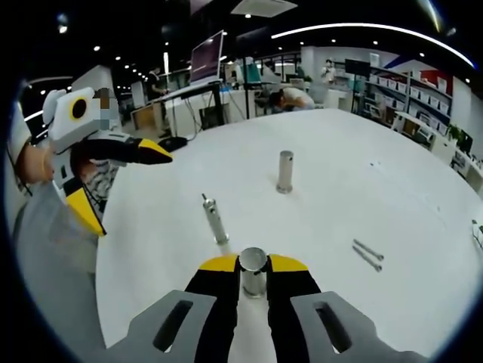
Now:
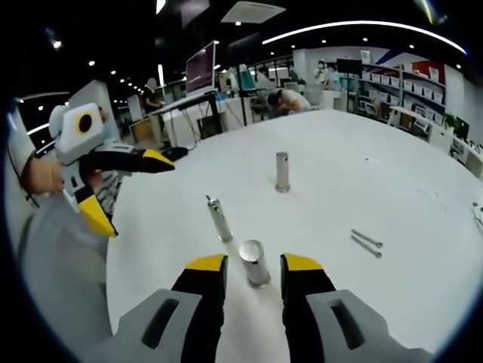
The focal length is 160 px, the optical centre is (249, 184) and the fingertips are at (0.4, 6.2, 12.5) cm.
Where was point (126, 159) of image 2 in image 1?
[121, 149]
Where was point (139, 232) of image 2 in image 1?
[132, 226]
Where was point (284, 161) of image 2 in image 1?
[289, 161]
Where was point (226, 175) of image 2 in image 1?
[225, 170]
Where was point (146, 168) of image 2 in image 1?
[142, 158]
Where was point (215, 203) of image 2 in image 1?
[211, 205]
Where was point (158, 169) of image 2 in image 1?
[154, 161]
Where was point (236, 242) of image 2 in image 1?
[231, 245]
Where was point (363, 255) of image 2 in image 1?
[364, 268]
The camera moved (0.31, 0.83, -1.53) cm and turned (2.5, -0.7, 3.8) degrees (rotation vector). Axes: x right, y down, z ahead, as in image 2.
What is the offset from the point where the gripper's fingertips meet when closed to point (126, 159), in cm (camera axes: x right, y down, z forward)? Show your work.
Match in image 1: (121, 149)
Lens distortion: too large to triangulate
Estimated depth ≈ 16.5 cm
Right of the camera ≈ -16.3 cm
Down from the camera ≈ -3.3 cm
From the fingertips = (right, down, depth) - fingertips = (-16.3, -3.3, 16.5) - (0.4, 6.2, 12.5) = (-16.7, -9.5, 4.0) cm
Is that point where the fingertips would close? no
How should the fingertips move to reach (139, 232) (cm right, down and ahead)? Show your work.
Match in image 1: (132, 226)
Lens distortion: too large to triangulate
Estimated depth ≈ 22.2 cm
Right of the camera ≈ -19.1 cm
Down from the camera ≈ 8.3 cm
From the fingertips = (right, down, depth) - fingertips = (-19.1, 8.3, 22.2) - (0.4, 6.2, 12.5) = (-19.5, 2.1, 9.7) cm
Is that point where the fingertips would close? no
